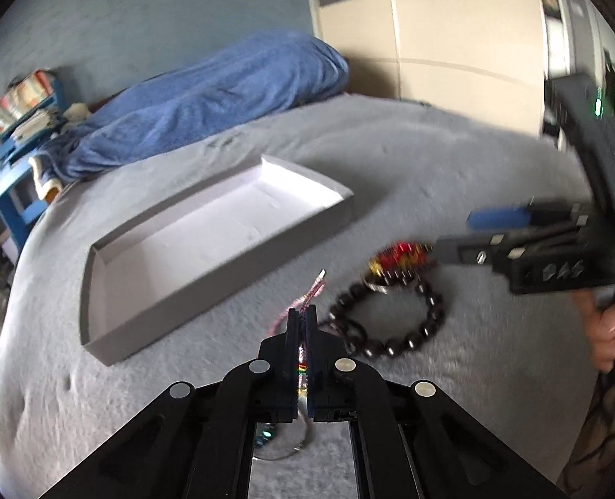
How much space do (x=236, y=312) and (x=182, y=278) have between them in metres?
0.082

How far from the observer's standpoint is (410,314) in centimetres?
17.8

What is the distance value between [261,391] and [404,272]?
0.161 metres

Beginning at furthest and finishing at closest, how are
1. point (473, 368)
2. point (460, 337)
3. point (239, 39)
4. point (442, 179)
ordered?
point (239, 39) > point (442, 179) > point (460, 337) > point (473, 368)

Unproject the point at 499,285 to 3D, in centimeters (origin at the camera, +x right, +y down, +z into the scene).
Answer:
(17.1, 3.1, 17.9)

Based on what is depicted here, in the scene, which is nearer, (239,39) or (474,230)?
(474,230)

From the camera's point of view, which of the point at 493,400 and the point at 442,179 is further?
the point at 442,179

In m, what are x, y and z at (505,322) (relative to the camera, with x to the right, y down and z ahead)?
(0.157, 0.057, 0.151)

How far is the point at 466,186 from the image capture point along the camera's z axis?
0.310 metres

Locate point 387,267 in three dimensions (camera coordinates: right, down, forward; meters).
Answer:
(0.066, 0.015, 0.205)

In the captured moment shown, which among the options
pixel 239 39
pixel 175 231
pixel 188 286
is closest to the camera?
pixel 188 286

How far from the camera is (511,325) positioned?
0.485ft

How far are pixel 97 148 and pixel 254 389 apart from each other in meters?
1.055

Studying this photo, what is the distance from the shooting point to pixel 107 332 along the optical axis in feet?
0.478

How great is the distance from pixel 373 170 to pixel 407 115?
413 millimetres

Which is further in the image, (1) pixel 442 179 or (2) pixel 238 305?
(1) pixel 442 179

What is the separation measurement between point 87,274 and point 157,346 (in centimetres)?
14.4

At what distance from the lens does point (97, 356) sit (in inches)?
5.75

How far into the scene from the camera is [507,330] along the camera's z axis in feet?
0.479

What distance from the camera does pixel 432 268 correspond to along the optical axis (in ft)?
0.686

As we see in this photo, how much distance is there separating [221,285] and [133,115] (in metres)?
0.997

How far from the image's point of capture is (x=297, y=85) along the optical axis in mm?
850

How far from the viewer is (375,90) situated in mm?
1460
